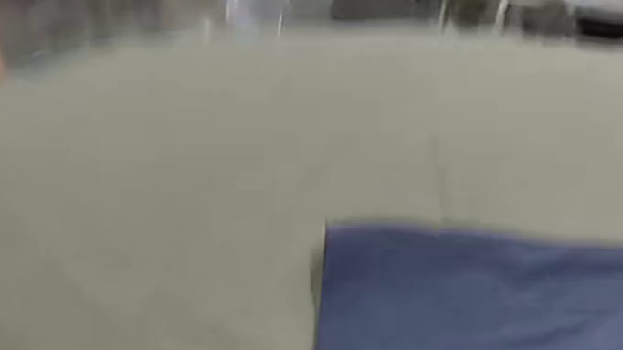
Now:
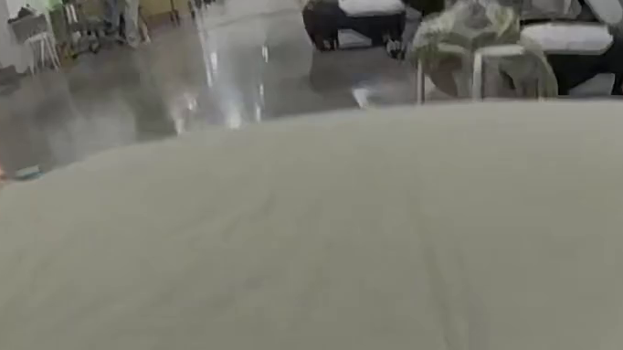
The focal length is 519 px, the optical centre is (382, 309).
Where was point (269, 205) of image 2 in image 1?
[271, 105]
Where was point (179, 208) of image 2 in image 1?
[182, 104]
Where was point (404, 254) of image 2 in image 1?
[401, 158]
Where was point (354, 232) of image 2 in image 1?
[354, 135]
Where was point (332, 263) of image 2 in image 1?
[328, 160]
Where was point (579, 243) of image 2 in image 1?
[580, 170]
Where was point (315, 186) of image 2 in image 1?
[320, 93]
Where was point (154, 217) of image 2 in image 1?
[156, 111]
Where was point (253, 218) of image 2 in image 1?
[254, 116]
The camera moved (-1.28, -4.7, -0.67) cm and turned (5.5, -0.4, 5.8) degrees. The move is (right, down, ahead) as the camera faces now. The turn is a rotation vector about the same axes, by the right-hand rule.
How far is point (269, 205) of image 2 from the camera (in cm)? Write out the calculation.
Match in image 1: (271, 105)
Lens distortion: too large to triangulate
Estimated depth ≈ 62.8 cm
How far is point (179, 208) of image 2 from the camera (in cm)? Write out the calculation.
Match in image 1: (182, 104)
Lens distortion: too large to triangulate
Estimated depth ≈ 64.1 cm
